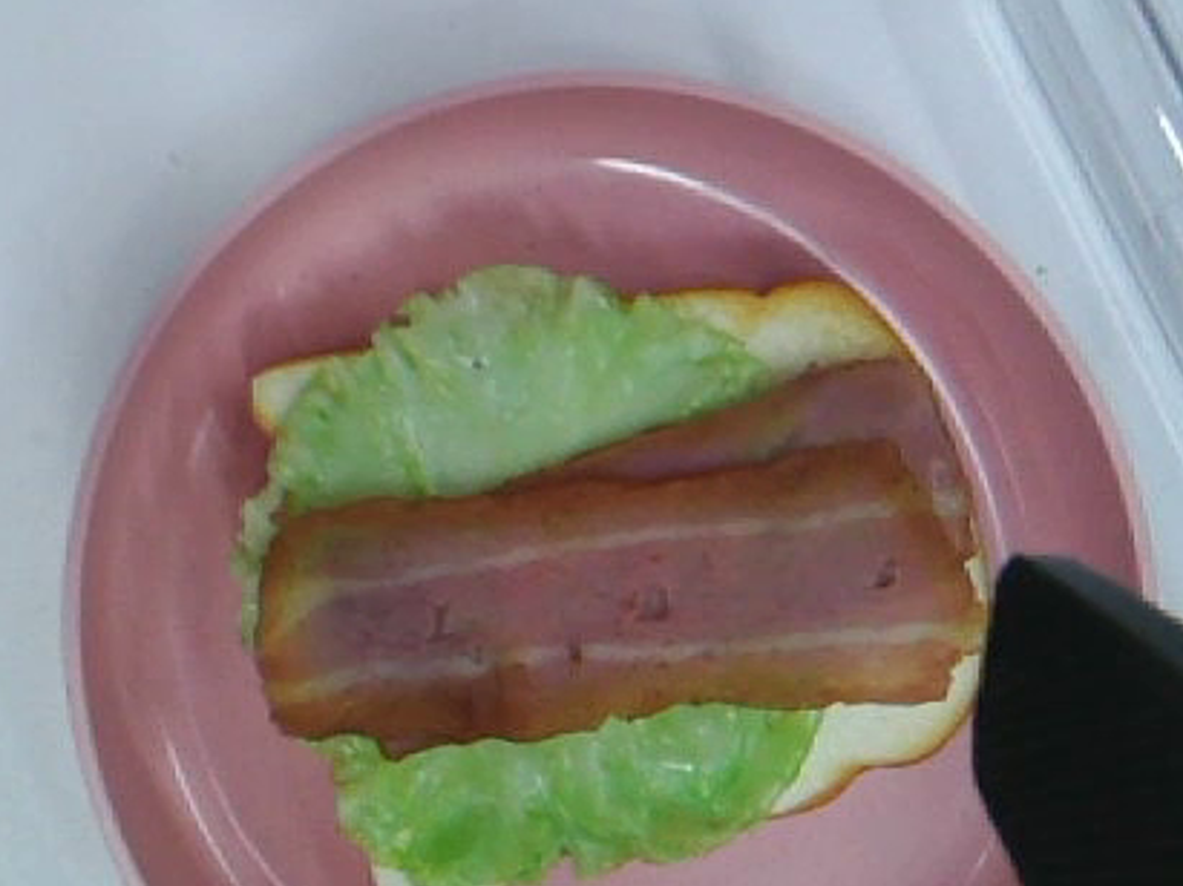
Q1. Is the 2.1 cm opening of the gripper wide enough for the meat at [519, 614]? Return a boolean.
A1. False

Q2. The lettuce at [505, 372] is where the bread slice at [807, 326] has to end up. Which way does it move, left or right?
A2. Left

Q3. the move from the lettuce at [505, 372] to the meat at [519, 614] in camera left/right, up/down, forward/back? (Unit: centimeters)
A3. 0.2 cm right; 4.4 cm down; 1.2 cm back

Q4. In the wrist camera image, which vertical direction is the bread slice from the meat? Reply with down or up.
A4. Up

